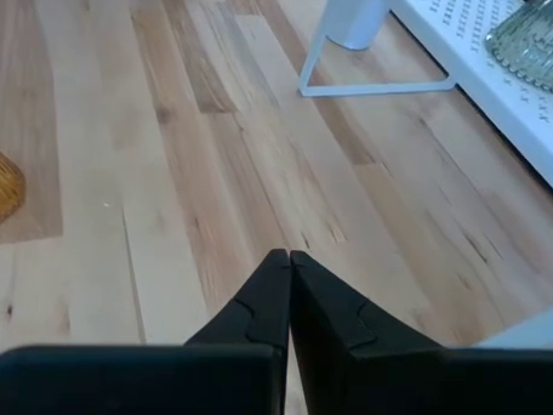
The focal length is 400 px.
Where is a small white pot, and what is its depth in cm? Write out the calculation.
Position in the image: (360, 9)
Endpoints: (330, 7), (379, 30)
Size in the image = sqrt((379 - 330)^2 + (30 - 7)^2) = 54 px
Physical size ≈ 6.8 cm
Depth = focal length * physical size / size in the image = 400 * 6.8 / 54 = 50.4 cm
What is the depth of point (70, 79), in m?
0.373
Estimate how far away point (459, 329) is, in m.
0.301
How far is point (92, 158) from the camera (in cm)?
32.3
